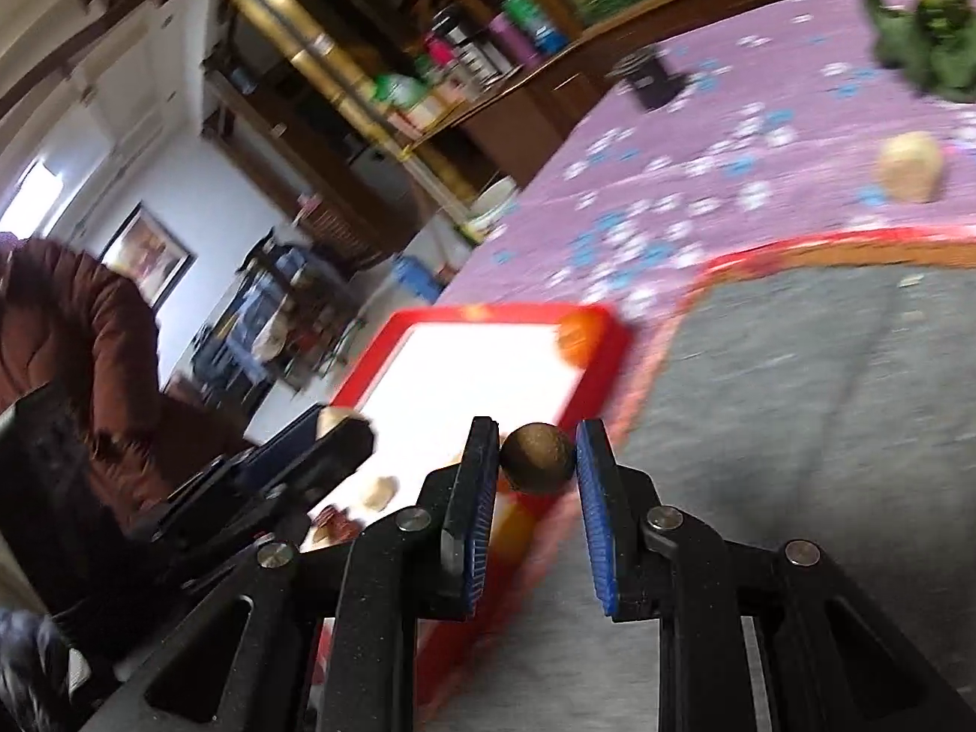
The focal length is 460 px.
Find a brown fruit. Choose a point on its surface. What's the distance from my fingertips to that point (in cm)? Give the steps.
Where the fingertips would meet: pixel (537, 440), depth ≈ 12.9 cm
Brown fruit: pixel (539, 458), depth ≈ 12.0 cm
Ahead = object depth − fingertip depth = 12.0 − 12.9 = -0.9 cm
Right of the fingertips ≈ 0.0 cm
Down from the fingertips ≈ 0.3 cm
Straight-line distance = √(ahead² + right² + down²) = √((-0.9)² + 0.0² + 0.3²) = 0.9 cm
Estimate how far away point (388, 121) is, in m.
2.039
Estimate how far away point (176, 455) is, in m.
0.484
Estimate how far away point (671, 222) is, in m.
0.326
